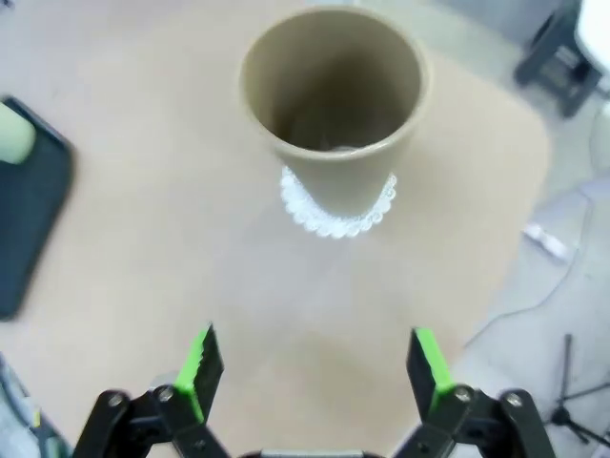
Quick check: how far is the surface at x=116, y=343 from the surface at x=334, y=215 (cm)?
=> 24.9 cm
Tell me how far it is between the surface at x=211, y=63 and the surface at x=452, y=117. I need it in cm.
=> 25.6 cm
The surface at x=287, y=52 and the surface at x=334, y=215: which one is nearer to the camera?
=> The surface at x=287, y=52
